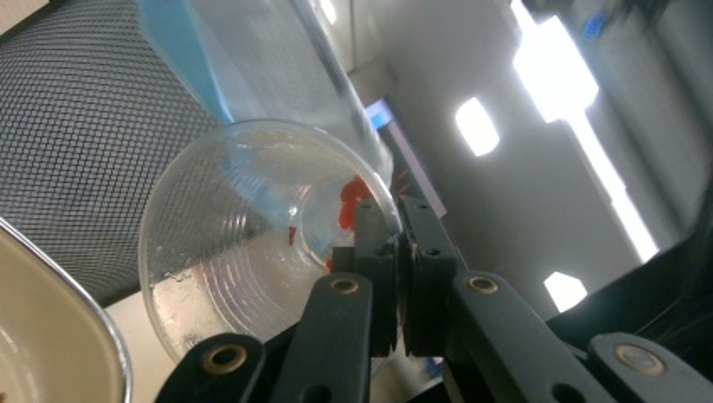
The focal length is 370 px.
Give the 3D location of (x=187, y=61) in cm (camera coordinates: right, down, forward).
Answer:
(-7.4, -6.2, 16.0)

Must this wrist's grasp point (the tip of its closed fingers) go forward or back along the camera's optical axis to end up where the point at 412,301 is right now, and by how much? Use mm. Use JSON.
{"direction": "back", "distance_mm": 35}

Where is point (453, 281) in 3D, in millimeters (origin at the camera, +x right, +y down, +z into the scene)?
(19, 16, 71)

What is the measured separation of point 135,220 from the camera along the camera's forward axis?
217 mm

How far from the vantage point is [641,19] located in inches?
80.61

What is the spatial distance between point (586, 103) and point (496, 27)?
2.560 ft

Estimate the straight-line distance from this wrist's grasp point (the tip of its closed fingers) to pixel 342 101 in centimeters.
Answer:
9.8

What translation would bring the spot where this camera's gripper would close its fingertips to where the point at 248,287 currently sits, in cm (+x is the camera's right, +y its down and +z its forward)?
(-5.8, 3.3, 5.3)

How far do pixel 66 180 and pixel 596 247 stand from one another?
313.6 cm

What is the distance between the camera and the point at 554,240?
9.486 feet

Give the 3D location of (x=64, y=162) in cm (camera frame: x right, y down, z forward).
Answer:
(-15.6, -2.1, 19.5)

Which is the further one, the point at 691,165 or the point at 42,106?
the point at 691,165

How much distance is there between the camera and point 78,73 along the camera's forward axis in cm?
18.9

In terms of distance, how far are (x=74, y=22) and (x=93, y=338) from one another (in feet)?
0.550

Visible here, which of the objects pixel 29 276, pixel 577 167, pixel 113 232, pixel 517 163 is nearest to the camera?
pixel 29 276

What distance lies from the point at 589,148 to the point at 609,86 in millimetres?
398

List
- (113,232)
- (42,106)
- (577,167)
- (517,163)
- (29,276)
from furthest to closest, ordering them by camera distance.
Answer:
(517,163) → (577,167) → (113,232) → (42,106) → (29,276)

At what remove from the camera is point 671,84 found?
2055mm

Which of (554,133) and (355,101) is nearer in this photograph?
(355,101)

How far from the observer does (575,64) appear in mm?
2306

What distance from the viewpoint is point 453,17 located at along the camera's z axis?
269.2 centimetres

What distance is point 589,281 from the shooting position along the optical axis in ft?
9.156

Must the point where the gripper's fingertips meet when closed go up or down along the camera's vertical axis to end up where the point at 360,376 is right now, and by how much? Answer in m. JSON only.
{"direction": "down", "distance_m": 0.017}

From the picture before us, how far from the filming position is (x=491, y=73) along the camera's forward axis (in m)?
2.691

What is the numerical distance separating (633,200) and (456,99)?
145.3 cm

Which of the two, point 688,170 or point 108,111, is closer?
point 108,111

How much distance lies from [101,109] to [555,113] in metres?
2.773
